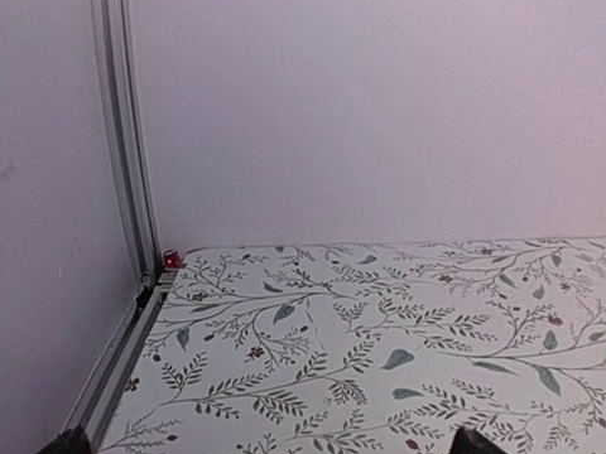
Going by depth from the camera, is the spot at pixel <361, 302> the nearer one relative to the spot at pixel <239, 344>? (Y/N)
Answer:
N.
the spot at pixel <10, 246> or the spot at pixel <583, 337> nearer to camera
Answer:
The spot at pixel <10, 246>.
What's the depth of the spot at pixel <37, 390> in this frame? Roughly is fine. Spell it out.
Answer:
Twenty-seven centimetres.
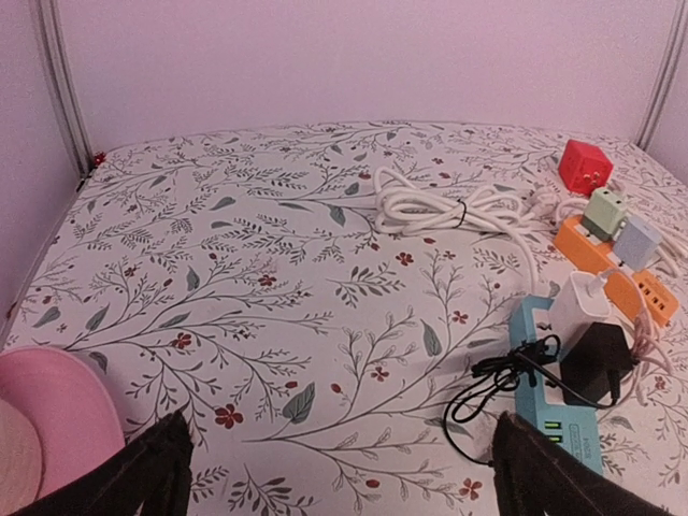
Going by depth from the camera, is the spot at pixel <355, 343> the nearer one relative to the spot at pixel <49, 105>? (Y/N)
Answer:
Y.
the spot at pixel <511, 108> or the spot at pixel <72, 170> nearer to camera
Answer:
The spot at pixel <72, 170>.
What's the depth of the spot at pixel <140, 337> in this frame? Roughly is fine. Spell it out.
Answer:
Twenty-six centimetres.
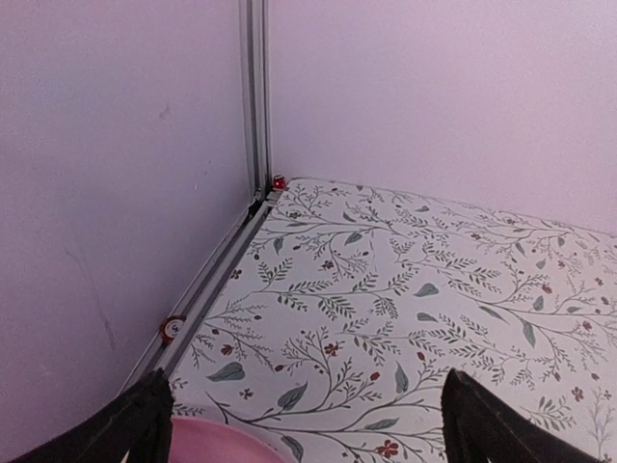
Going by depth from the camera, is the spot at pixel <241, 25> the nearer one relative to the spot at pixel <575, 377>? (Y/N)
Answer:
N.
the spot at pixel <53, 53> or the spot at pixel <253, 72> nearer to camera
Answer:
The spot at pixel <53, 53>.
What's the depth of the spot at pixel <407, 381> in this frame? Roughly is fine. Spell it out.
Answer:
Twenty-six centimetres.
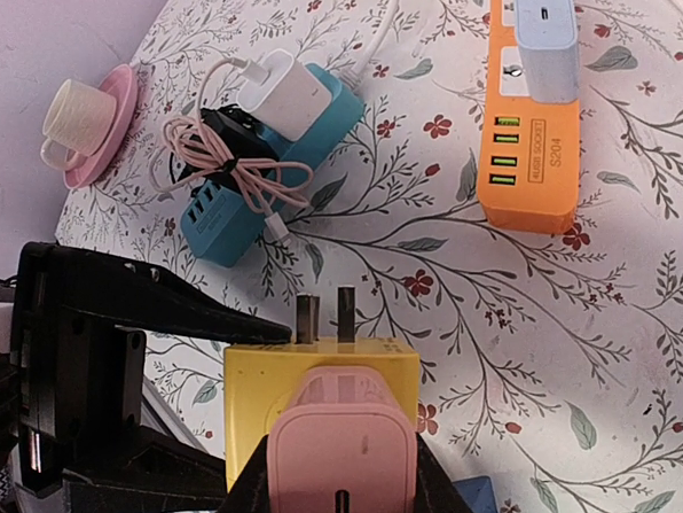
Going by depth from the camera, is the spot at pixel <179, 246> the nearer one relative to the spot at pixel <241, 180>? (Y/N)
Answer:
N.
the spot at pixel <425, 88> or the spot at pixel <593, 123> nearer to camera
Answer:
The spot at pixel <593, 123>.
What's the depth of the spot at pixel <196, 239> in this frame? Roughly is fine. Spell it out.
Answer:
Twenty-seven centimetres.
